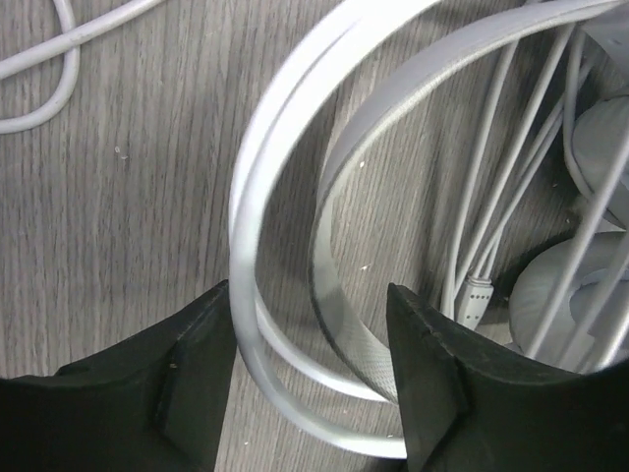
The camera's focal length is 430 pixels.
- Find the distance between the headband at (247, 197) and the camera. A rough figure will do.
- 10 centimeters
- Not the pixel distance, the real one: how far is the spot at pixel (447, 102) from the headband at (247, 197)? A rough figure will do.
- 10 centimeters
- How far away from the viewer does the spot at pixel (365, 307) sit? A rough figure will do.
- 19 centimeters
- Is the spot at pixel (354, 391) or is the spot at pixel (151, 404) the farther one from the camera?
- the spot at pixel (354, 391)
